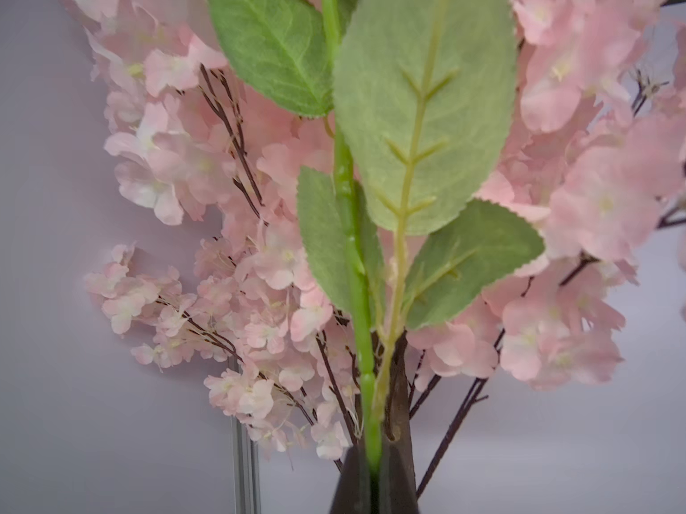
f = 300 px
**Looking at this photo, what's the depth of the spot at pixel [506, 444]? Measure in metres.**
about 0.44 m

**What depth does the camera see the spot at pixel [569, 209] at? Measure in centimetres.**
about 11 cm

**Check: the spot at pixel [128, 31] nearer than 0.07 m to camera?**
no

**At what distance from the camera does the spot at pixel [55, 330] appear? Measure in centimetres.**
about 32 cm

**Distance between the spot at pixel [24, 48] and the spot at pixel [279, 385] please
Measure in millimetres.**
about 397 mm

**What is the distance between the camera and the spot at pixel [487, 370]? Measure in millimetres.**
about 159 mm

